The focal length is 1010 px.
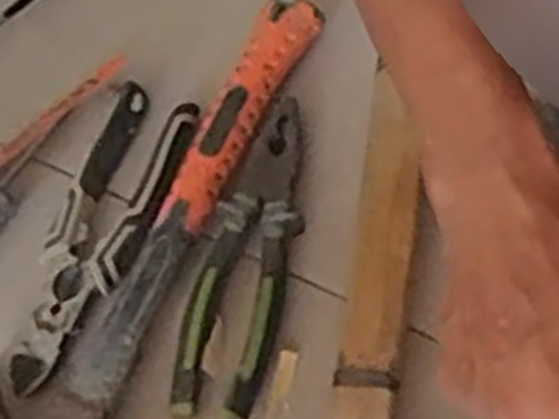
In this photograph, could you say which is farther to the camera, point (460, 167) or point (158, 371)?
point (158, 371)

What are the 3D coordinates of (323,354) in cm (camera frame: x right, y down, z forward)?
(2.4, 7.9, 55.5)

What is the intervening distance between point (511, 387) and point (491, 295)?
3.4 centimetres

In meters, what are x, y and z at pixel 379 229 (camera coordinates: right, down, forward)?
(0.055, 0.011, 0.551)

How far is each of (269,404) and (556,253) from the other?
0.749ft

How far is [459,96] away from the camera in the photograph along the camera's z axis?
1.260 feet

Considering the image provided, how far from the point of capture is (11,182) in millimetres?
606

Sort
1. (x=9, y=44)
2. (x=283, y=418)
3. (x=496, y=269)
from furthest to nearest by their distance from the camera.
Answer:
(x=9, y=44)
(x=283, y=418)
(x=496, y=269)

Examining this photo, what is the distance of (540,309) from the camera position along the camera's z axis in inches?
13.96

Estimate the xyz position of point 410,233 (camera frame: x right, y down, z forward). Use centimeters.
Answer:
(7.1, 1.3, 54.2)

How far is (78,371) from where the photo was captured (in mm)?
548

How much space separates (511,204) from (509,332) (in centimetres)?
4.7

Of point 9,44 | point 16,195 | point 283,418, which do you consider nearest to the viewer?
point 283,418

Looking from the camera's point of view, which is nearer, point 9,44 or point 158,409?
point 158,409

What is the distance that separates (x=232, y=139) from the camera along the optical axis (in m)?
0.591

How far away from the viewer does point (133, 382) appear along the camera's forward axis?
0.548 metres

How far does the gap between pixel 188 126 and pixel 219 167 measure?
0.129ft

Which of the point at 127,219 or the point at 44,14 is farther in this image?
the point at 44,14

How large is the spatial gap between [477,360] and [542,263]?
0.141 ft

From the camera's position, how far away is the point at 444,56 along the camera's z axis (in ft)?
1.271

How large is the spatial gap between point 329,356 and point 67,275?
0.505 ft

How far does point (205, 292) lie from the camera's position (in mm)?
557

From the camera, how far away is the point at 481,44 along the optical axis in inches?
14.63
